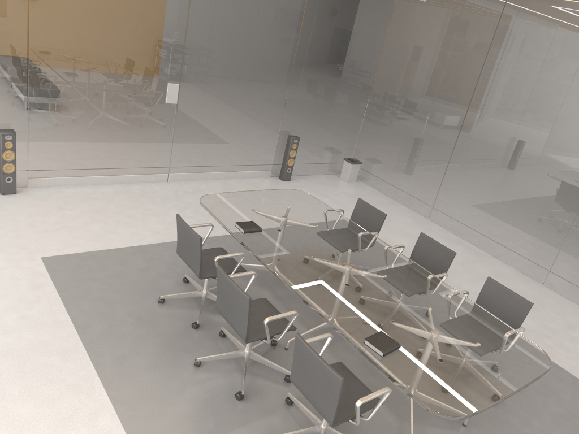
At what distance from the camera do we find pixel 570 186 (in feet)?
19.6

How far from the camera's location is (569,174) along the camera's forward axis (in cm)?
598

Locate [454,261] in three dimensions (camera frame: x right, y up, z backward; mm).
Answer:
(2115, -568, -6413)

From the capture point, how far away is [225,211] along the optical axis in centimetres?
455

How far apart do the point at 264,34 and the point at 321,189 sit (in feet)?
8.05

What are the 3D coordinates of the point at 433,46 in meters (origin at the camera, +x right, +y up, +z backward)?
(2.10, 2.48, -7.30)

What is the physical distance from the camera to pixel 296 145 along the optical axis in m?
7.61

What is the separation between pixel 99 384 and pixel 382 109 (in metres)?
6.24

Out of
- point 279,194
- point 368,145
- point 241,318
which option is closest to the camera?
point 241,318

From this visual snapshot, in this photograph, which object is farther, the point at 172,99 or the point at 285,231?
the point at 172,99

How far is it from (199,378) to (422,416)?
1.66 metres

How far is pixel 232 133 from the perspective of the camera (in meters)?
7.06

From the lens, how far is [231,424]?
327 centimetres

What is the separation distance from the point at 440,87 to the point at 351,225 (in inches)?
137

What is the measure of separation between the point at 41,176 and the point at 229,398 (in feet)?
12.4

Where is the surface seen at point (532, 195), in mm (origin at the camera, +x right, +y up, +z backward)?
(3077, 268, -6339)

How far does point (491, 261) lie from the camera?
21.9ft

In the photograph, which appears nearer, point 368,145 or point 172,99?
point 172,99

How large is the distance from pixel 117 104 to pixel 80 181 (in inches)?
41.1

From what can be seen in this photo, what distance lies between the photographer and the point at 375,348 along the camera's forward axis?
3107 mm

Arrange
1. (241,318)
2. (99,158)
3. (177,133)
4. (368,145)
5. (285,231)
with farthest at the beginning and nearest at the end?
(368,145) > (177,133) > (99,158) > (285,231) > (241,318)

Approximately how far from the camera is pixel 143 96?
607 cm

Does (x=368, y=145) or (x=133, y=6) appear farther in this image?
(x=368, y=145)
